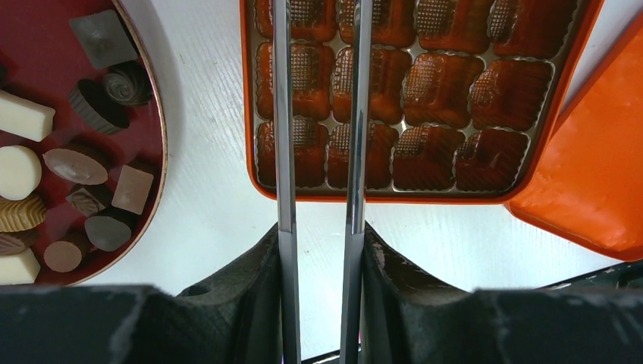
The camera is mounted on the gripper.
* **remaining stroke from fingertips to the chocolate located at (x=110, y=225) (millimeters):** 49
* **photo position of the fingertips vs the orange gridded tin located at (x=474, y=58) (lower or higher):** lower
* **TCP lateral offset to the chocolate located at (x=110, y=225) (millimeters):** left 158
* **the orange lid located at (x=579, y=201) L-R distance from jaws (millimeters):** right 231
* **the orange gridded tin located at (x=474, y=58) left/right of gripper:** right
